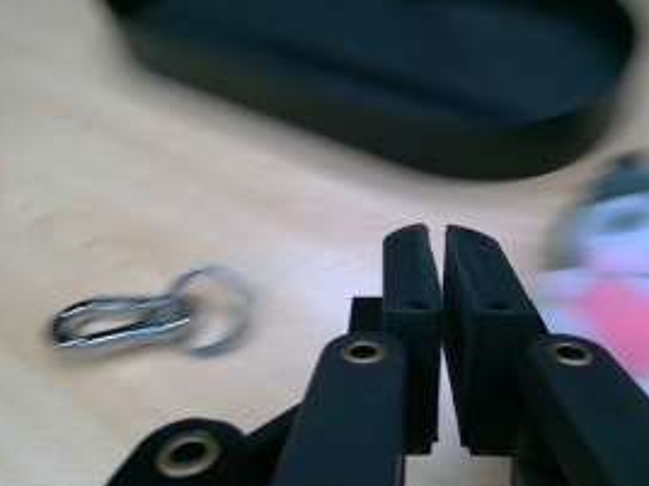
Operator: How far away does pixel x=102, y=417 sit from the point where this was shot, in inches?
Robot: Close to 6.5 in.
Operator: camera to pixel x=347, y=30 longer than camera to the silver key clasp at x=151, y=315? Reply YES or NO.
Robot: YES
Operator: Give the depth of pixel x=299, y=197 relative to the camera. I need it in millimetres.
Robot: It's roughly 214 mm from the lens.
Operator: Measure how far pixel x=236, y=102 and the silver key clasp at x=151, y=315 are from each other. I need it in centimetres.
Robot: I get 12.0 cm.
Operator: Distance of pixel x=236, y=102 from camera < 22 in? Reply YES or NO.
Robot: YES
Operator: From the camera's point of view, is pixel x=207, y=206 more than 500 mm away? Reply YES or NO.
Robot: NO
